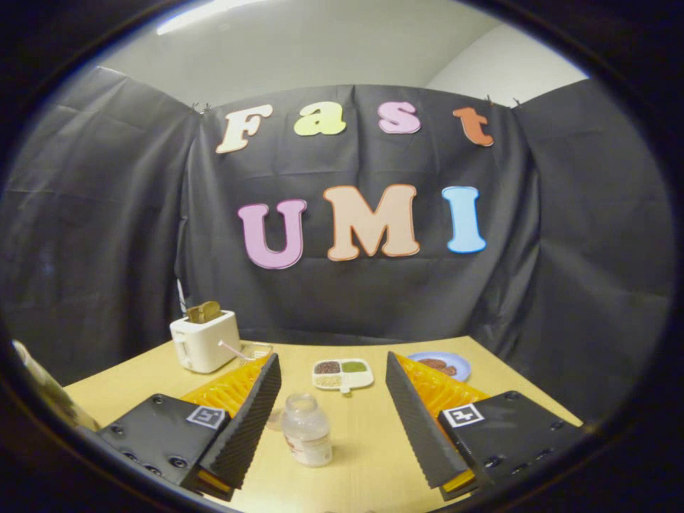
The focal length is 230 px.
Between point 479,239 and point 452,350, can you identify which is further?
point 479,239

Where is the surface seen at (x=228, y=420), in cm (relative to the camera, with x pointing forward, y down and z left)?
(6.0, 7.2, 4.4)

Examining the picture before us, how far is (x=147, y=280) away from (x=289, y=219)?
72.4 cm

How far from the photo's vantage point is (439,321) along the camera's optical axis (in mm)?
780

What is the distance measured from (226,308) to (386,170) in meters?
0.953

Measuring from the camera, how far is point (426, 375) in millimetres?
105

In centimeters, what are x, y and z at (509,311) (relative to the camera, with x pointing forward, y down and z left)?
(70.4, 23.1, -63.9)

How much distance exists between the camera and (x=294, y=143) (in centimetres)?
90.9

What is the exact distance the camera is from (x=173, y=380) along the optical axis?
0.433 meters

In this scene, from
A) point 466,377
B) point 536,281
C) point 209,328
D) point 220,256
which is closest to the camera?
point 466,377

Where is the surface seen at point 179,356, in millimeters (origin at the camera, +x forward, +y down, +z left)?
(484, 318, 460)

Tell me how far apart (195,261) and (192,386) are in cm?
68.5

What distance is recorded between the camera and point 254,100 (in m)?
0.955

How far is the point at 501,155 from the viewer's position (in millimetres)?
776

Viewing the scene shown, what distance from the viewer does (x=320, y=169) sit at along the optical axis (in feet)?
2.897

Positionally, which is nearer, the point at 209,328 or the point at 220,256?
the point at 209,328

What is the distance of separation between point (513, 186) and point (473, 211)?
249 millimetres

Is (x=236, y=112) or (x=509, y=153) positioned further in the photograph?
(x=236, y=112)

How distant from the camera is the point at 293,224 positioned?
2.903ft

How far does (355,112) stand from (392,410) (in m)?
1.235

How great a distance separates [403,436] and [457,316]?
0.582 meters

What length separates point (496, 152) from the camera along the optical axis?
2.579 feet

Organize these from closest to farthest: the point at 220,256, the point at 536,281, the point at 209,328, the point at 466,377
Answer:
the point at 466,377
the point at 209,328
the point at 536,281
the point at 220,256
